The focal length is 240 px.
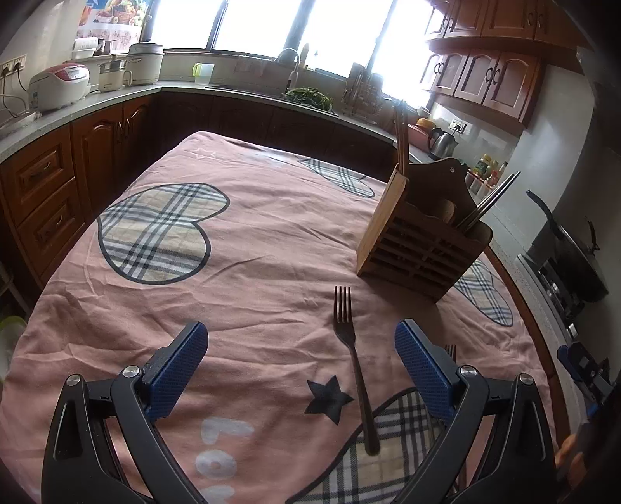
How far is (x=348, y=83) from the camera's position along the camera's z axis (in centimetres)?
132.9

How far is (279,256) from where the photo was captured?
285 millimetres

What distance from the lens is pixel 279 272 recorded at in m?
0.27

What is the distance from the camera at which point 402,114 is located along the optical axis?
231mm

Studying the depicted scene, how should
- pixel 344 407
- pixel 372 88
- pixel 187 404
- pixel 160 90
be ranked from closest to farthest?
pixel 187 404
pixel 344 407
pixel 160 90
pixel 372 88

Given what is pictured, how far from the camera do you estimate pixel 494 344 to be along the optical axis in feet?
0.89

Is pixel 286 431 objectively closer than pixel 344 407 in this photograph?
Yes

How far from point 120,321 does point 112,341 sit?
2.1 centimetres

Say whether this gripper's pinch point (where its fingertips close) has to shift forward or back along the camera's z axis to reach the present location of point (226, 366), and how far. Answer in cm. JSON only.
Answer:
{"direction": "forward", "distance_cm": 3.8}

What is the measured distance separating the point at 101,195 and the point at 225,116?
0.79 meters

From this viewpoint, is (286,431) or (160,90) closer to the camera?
(286,431)

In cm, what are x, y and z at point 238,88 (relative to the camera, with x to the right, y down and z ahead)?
(-43.0, -118.2, 137.2)

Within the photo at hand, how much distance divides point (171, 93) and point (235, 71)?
2.027 ft

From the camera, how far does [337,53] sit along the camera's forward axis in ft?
4.64

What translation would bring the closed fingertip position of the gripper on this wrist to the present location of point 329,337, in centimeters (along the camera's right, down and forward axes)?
(3.0, 4.6, 9.3)

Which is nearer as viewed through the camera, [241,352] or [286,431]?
[286,431]

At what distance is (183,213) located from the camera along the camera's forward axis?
290 millimetres

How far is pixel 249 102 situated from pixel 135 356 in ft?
4.34

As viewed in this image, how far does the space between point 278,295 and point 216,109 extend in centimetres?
129.5

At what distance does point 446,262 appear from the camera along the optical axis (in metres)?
0.27

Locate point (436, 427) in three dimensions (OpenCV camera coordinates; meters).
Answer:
(0.142, 0.178, 0.166)

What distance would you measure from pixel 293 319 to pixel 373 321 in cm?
9.4

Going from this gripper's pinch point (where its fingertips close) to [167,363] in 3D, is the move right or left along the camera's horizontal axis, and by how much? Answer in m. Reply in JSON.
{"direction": "left", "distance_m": 0.050}

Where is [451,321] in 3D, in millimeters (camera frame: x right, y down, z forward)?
(223, 99, 289)

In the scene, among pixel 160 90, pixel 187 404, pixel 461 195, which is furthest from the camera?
pixel 160 90

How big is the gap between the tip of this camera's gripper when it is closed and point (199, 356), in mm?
58

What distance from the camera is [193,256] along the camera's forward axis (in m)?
0.24
